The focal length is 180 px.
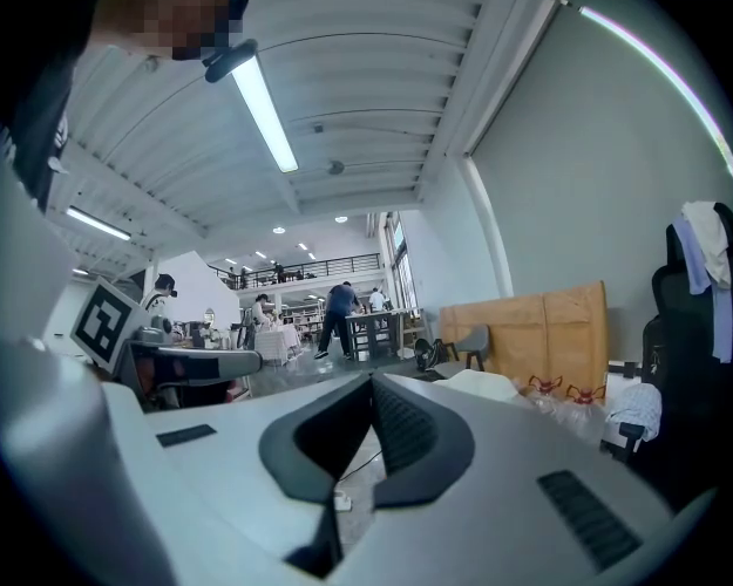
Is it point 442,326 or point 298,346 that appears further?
point 298,346

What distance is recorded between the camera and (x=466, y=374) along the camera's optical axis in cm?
105.7

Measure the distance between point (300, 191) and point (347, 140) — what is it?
1051 millimetres

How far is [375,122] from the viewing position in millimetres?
1364

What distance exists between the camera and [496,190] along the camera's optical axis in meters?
1.273

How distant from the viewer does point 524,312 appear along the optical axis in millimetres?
1018

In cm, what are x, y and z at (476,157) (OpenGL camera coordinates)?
(115.2, 141.1, -137.9)

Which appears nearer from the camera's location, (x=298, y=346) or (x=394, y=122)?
(x=394, y=122)

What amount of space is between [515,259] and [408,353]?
2.034 m

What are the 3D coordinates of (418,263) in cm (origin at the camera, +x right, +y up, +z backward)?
(100.4, 58.0, -333.4)

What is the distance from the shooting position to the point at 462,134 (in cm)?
126.6

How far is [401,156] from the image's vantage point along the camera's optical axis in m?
1.877

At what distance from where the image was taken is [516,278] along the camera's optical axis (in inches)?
49.97

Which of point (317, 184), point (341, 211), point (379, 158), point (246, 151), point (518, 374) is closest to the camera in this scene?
point (518, 374)

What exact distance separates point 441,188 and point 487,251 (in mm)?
1134

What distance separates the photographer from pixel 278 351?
3.117m

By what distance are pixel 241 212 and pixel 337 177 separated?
5.521ft

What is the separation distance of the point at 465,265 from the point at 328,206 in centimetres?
210.6

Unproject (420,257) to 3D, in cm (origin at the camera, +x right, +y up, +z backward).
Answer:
(99.5, 65.8, -314.2)

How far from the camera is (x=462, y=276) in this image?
188.3 cm

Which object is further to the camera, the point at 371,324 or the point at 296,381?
the point at 371,324

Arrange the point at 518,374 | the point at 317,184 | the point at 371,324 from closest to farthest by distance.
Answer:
the point at 518,374, the point at 317,184, the point at 371,324

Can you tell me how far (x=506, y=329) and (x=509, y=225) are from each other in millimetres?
908
